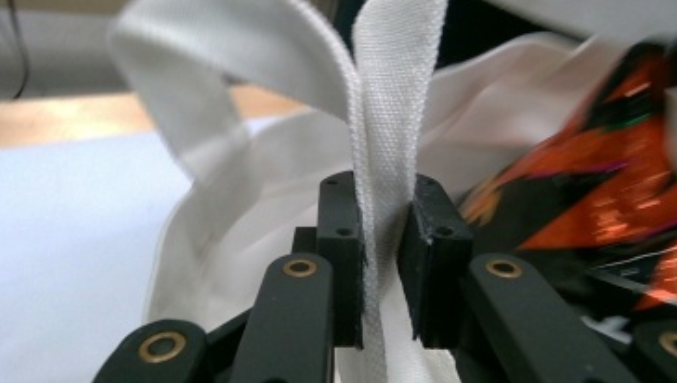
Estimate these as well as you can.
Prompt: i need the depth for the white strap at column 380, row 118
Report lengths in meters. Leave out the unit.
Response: 0.097

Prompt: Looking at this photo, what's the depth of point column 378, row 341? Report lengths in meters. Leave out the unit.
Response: 0.091

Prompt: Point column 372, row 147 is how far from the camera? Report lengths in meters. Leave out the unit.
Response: 0.098

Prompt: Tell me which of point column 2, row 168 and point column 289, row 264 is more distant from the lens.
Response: point column 2, row 168

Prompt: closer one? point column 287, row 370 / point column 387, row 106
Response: point column 287, row 370

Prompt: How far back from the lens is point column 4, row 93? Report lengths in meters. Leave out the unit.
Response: 1.335

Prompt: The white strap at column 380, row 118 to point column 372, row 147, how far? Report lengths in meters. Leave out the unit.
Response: 0.007

